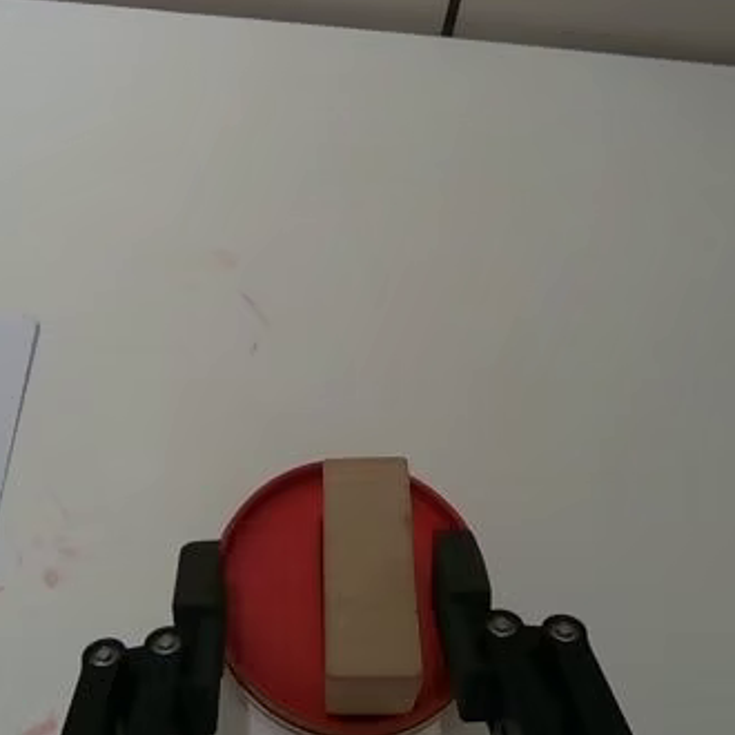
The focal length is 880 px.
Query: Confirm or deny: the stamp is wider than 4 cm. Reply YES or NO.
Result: NO.
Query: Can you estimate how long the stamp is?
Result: Approx. 5.3 cm.
